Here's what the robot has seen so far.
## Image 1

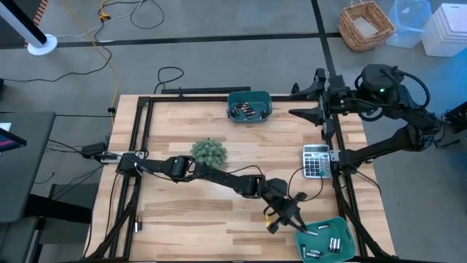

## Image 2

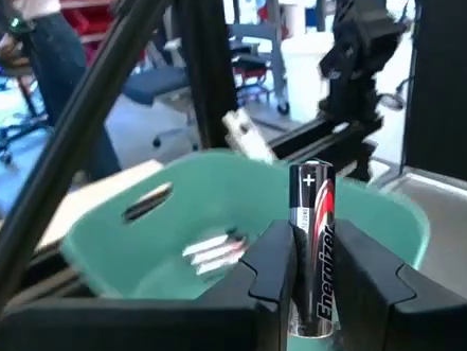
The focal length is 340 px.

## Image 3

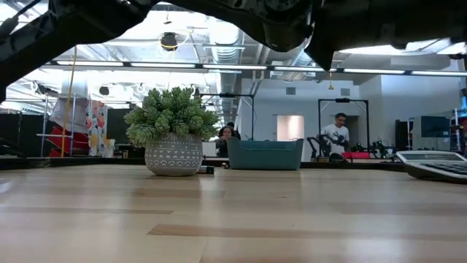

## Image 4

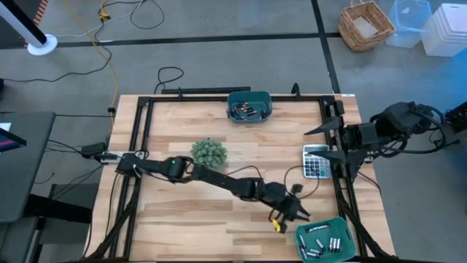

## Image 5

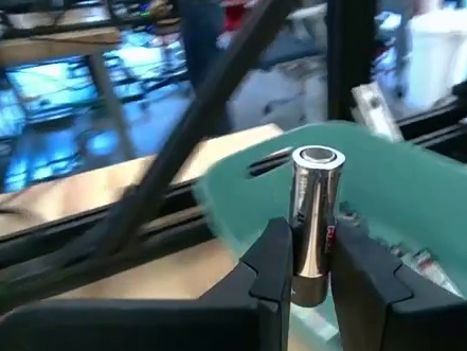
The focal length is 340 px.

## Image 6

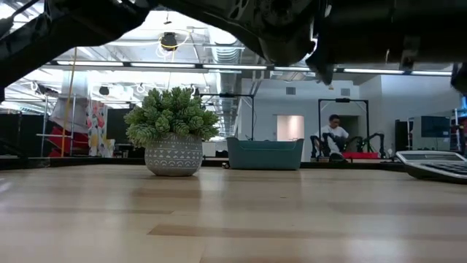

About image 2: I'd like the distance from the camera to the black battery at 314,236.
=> The black battery at 314,236 appears at a camera distance of 0.093 m.
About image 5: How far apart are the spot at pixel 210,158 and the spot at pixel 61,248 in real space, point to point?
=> A string stretched from the spot at pixel 210,158 to the spot at pixel 61,248 would measure 0.182 m.
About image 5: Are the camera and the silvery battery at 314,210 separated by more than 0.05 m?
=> Yep.
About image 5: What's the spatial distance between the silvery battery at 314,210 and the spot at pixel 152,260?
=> The silvery battery at 314,210 and the spot at pixel 152,260 sit about 0.240 m from each other.
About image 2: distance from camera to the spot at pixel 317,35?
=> The spot at pixel 317,35 has a depth from the camera of 2.431 m.
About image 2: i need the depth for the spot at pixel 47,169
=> The distance from the camera to the spot at pixel 47,169 is 0.235 m.
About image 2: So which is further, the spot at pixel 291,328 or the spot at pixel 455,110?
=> When the spot at pixel 291,328 and the spot at pixel 455,110 are compared by camera distance, the farther is the spot at pixel 455,110.
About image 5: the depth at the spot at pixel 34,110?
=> The spot at pixel 34,110 appears at a camera distance of 2.516 m.
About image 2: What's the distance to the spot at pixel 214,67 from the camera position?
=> From where the picture was taken, the spot at pixel 214,67 is about 0.289 m away.
